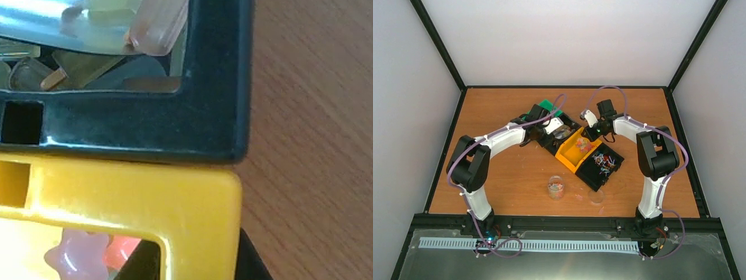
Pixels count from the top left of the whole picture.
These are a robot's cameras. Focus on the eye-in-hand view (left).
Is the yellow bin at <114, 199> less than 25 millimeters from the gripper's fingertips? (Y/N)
N

